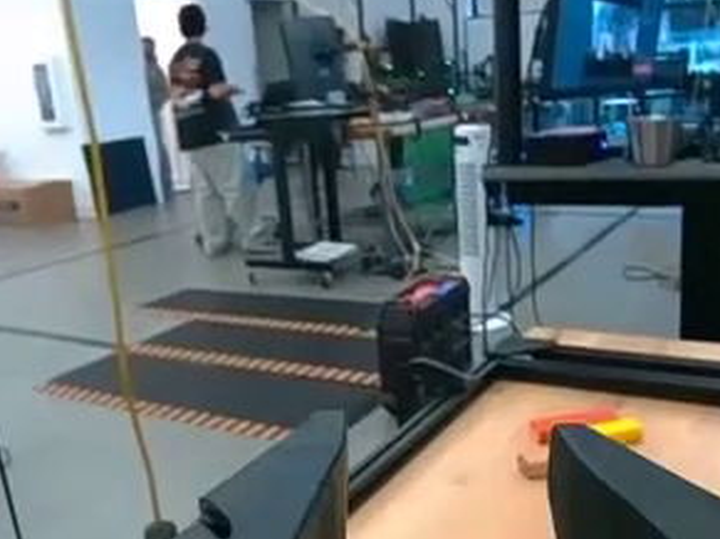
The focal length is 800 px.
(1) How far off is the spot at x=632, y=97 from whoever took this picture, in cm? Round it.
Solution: Around 170 cm.
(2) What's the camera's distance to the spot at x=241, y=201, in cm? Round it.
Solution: Around 504 cm.
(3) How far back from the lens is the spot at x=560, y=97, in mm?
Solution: That's 1324 mm.
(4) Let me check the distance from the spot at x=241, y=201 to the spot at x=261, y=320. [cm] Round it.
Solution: It's about 125 cm.
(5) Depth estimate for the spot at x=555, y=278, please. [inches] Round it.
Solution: Somewhere near 155 in.
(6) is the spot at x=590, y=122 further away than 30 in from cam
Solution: yep
